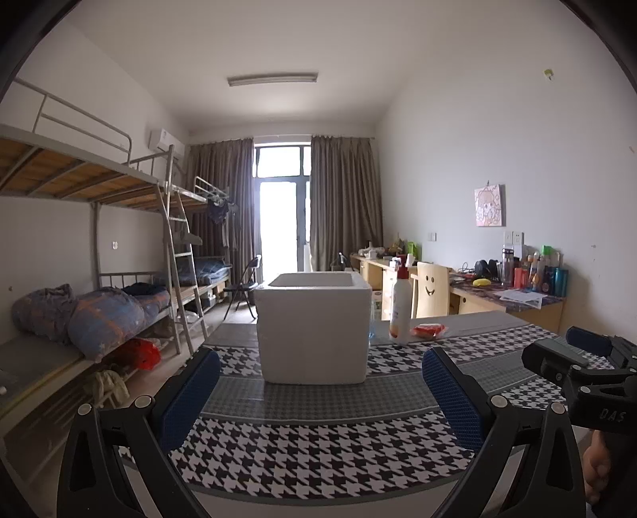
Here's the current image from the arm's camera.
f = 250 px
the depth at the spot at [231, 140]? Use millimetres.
3607 mm
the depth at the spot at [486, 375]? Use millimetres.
349 mm
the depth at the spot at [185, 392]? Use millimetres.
75 mm
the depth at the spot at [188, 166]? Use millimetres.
3592 mm
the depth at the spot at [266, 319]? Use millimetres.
356 mm
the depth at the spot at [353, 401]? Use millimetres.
331 mm
